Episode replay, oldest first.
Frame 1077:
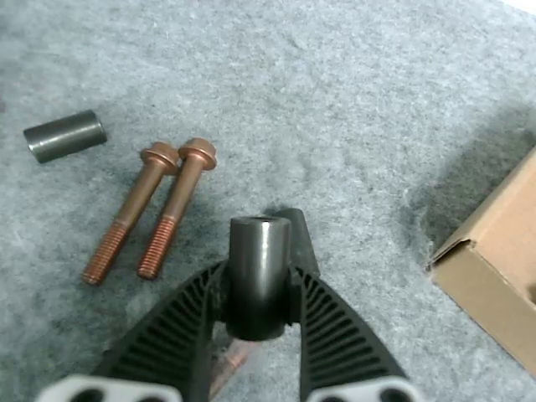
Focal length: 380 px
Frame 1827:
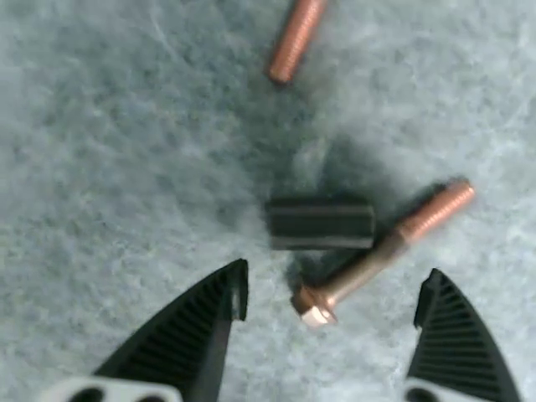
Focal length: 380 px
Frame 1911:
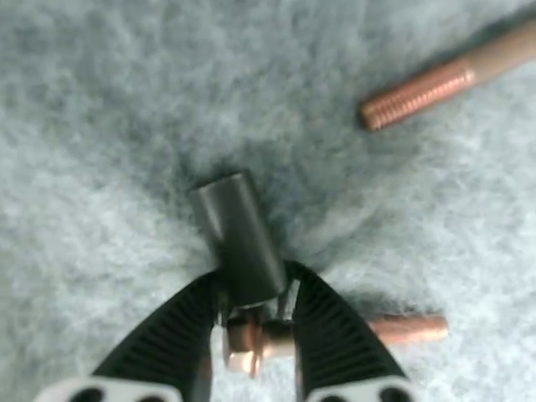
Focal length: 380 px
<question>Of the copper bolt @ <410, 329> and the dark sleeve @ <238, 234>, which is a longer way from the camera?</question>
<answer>The copper bolt</answer>
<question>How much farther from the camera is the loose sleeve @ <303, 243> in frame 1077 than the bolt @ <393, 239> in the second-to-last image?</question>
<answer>1.7 inches</answer>
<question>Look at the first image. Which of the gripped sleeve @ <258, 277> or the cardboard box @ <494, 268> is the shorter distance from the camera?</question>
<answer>The gripped sleeve</answer>
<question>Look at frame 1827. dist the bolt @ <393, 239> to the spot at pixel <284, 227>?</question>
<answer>Approximately 1.5 inches</answer>
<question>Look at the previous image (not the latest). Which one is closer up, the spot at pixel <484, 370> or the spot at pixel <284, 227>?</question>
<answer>The spot at pixel <484, 370></answer>
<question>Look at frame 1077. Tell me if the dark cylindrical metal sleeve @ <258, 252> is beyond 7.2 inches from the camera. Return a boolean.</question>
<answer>False</answer>
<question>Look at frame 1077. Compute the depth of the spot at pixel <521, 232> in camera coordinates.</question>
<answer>Approximately 8.2 inches</answer>
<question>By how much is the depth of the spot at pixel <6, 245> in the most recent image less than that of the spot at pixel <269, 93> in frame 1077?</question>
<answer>4.7 inches</answer>
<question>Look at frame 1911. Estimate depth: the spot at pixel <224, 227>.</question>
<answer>Approximately 4.1 inches</answer>
